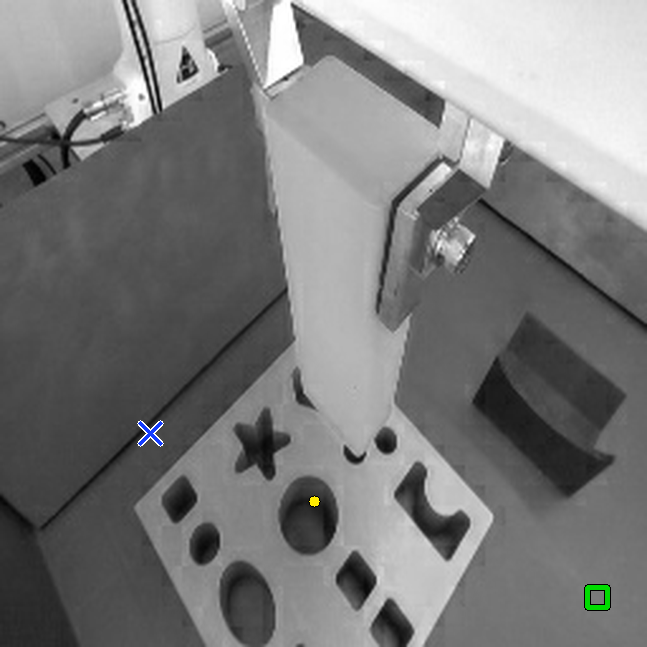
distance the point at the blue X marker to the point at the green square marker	46.2 centimetres.
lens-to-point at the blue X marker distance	43.3 centimetres.
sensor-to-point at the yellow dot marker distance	39.6 centimetres.
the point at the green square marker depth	36.7 centimetres.
